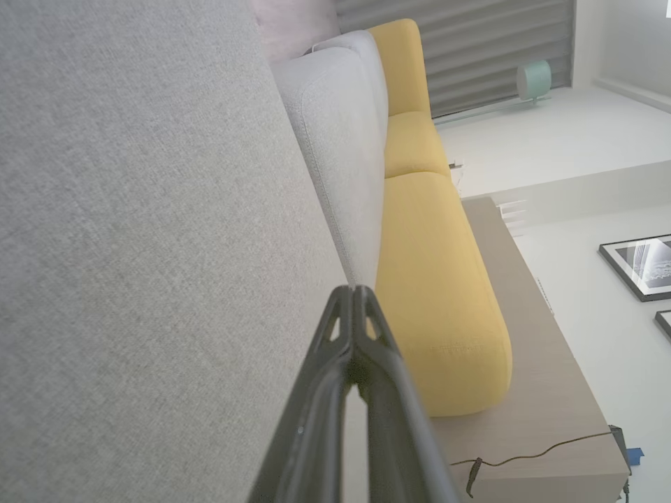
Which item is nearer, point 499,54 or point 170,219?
point 170,219

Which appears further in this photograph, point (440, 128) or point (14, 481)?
point (440, 128)

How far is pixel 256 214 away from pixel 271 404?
0.480 feet

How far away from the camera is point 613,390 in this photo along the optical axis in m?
1.105

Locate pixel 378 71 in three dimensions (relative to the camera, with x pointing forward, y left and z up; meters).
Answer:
(2.056, -0.256, 1.070)

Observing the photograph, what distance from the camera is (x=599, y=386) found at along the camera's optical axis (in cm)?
113.2

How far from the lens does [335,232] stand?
71.1 centimetres

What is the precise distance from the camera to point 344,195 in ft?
2.366

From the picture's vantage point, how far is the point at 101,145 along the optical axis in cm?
15.9

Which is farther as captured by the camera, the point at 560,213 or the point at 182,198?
the point at 560,213

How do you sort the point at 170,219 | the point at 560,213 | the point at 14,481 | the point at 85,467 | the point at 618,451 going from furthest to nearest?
the point at 560,213
the point at 618,451
the point at 170,219
the point at 85,467
the point at 14,481

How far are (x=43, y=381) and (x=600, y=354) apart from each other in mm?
1615

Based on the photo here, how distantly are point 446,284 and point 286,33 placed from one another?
4.892 ft

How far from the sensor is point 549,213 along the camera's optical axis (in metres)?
1.961

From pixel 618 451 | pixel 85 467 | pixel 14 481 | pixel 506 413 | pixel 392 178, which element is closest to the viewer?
pixel 14 481

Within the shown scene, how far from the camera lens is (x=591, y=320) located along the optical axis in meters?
1.367

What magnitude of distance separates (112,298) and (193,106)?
0.451ft

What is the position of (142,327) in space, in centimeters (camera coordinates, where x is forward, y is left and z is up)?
(16.4, 9.2, -3.6)

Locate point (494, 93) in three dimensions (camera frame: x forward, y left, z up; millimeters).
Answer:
(3358, -1575, 1565)

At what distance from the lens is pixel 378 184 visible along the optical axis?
118.3 cm

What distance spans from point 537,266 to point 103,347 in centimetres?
195.8

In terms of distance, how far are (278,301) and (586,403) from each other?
1.012 meters

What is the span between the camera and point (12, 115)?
0.127 meters
